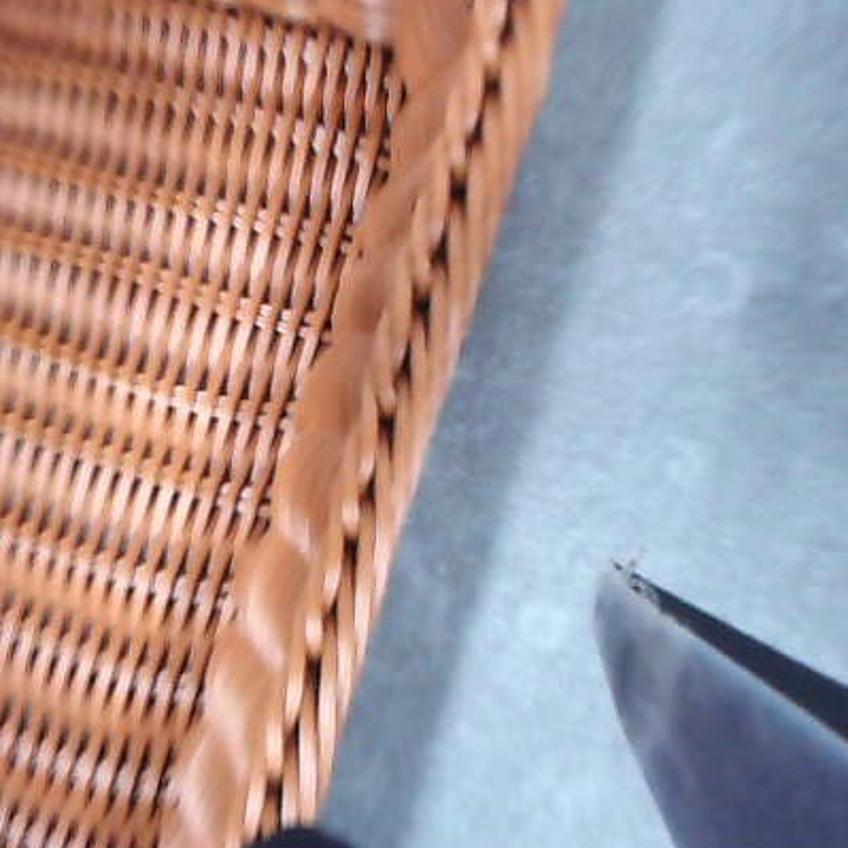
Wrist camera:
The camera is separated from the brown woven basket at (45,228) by 0.232 meters.
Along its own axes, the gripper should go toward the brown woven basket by 0.058 meters to the left and 0.026 meters up.
